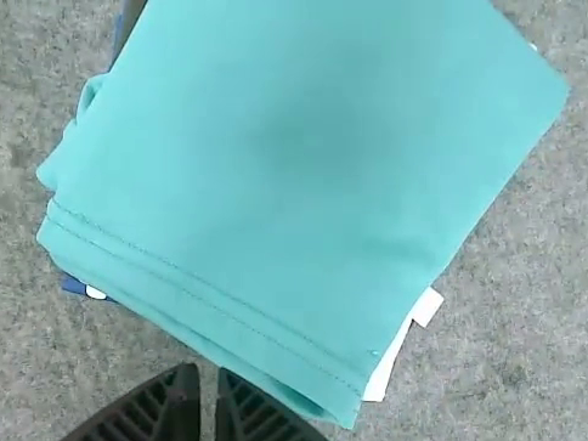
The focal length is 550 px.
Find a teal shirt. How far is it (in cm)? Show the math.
Pixel: (298, 182)
Edges: (129, 38), (454, 253)
Size in the image = √((454 - 129)² + (253 - 38)²) = 390 px
Real size ≈ 14.0 cm
Depth = focal length · real size / size in the image = 550 · 14.0 / 390 = 19.7 cm
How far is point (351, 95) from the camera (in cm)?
19.4
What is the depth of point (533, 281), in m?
0.290
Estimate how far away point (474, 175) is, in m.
0.199
